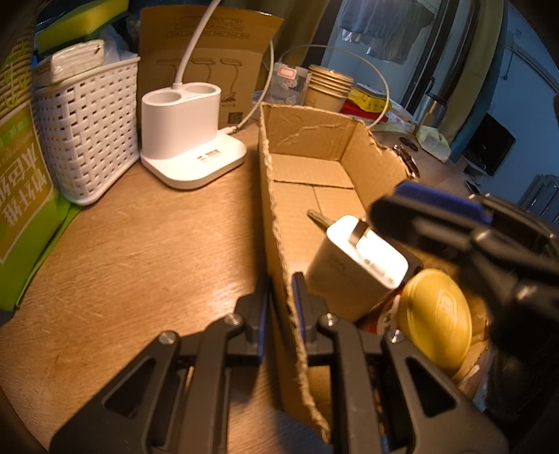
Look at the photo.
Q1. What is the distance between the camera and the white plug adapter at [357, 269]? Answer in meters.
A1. The camera is 0.098 m from the white plug adapter at [357, 269].

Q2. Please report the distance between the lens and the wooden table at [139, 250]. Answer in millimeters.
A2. Close to 134 mm.

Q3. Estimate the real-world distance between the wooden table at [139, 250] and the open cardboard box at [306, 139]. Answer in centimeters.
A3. That's roughly 21.4 cm.

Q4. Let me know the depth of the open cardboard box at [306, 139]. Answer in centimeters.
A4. Somewhere near 24.2 cm.

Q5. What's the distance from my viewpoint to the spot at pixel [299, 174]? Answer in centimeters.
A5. Around 23.3 cm.

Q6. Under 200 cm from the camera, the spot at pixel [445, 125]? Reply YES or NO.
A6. YES

